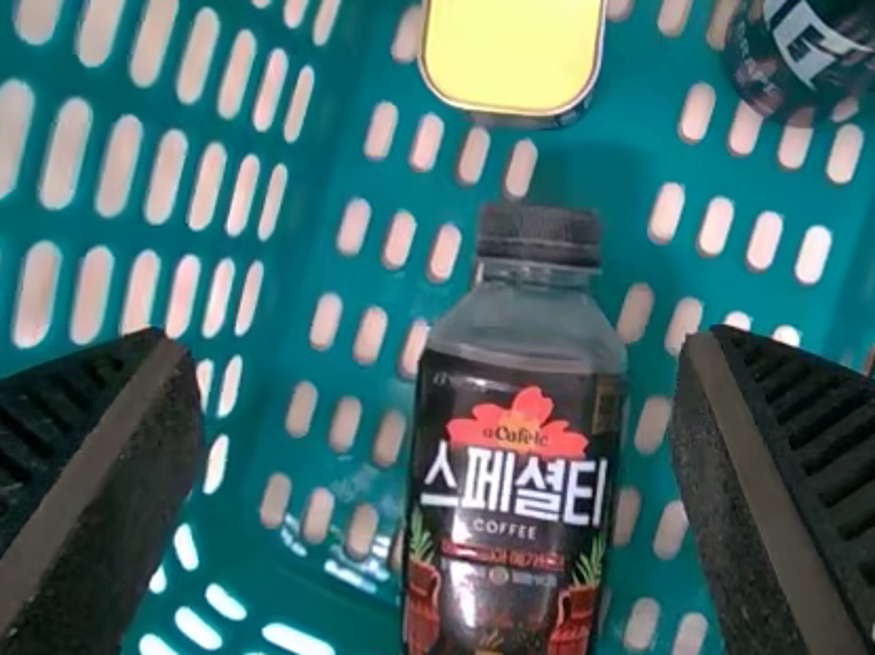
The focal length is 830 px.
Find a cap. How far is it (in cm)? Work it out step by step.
Location: (521, 232)
Opposite edges: (478, 229), (600, 239)
Apparent size = √((600 - 478)² + (239 - 229)²) = 122 px
Physical size ≈ 3.8 cm
Distance = focal length × physical size / apparent size = 830 × 3.8 / 122 = 25.9 cm
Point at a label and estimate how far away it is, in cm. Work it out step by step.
Location: (511, 447)
Opposite edges: (403, 542), (604, 563)
Apparent size = √((604 - 403)² + (563 - 542)²) = 202 px
Physical size ≈ 6.0 cm
Distance = focal length × physical size / apparent size = 830 × 6.0 / 202 = 24.7 cm
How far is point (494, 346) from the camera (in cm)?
23.9
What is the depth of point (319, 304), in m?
0.313
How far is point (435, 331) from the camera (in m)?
0.251
